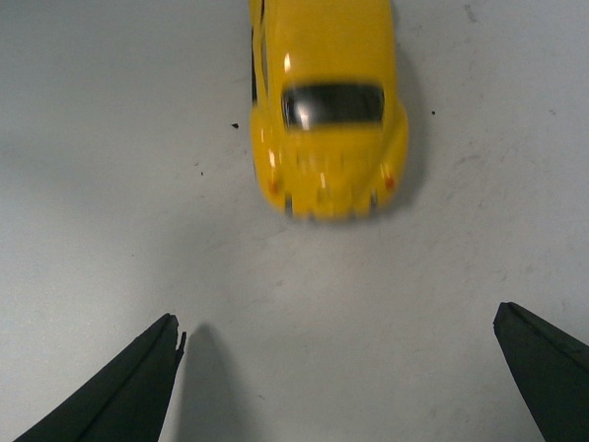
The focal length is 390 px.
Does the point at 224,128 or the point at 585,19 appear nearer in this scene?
the point at 224,128

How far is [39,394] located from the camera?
0.102 metres

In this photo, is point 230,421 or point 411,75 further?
point 411,75

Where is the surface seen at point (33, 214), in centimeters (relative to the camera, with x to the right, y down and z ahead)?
(-8.1, -0.2, 12.0)

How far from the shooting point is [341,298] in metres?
0.117

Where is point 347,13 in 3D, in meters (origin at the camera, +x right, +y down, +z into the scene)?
(0.014, -0.056, 0.107)

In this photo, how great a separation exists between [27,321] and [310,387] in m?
0.082

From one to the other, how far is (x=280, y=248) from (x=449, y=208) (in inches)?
2.25

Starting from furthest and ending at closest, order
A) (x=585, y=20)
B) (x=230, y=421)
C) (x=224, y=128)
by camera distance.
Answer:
(x=585, y=20) > (x=224, y=128) > (x=230, y=421)

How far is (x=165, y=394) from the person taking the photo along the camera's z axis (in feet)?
0.292

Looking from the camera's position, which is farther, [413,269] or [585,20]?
[585,20]

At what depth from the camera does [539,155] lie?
0.138 meters

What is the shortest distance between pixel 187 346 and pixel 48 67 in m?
0.111

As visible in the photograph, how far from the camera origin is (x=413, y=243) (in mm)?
124

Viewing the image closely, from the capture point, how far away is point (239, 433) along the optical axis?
102 millimetres

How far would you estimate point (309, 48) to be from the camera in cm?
10.3

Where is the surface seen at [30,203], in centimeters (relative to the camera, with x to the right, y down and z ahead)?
(-8.3, -0.5, 12.1)

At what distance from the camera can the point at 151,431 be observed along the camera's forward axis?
0.084 m

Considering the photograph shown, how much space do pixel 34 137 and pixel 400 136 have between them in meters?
0.118

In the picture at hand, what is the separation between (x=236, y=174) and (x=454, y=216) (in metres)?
0.072

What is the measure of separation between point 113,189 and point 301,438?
9.2cm

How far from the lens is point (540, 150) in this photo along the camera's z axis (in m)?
0.139

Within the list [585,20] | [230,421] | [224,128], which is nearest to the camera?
[230,421]
